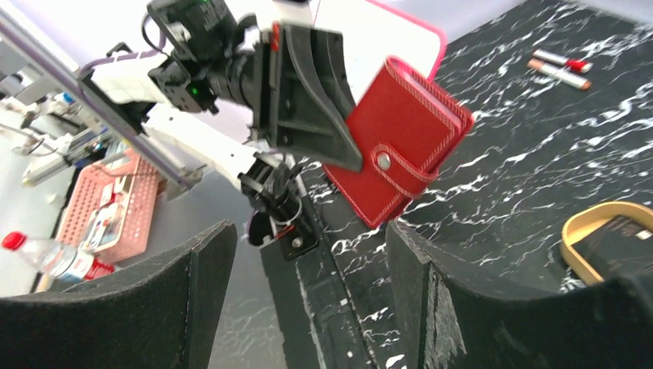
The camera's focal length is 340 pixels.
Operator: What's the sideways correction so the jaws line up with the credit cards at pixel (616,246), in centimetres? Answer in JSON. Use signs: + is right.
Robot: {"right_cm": 35.5}
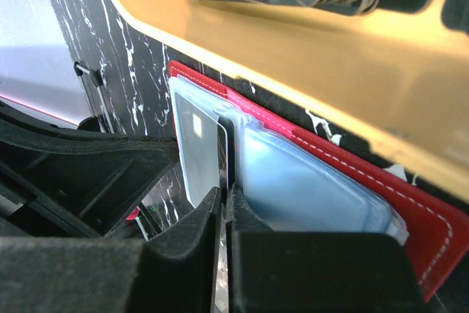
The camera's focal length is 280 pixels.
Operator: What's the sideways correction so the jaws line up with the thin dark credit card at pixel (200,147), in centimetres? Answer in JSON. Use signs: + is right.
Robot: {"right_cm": -1.3}
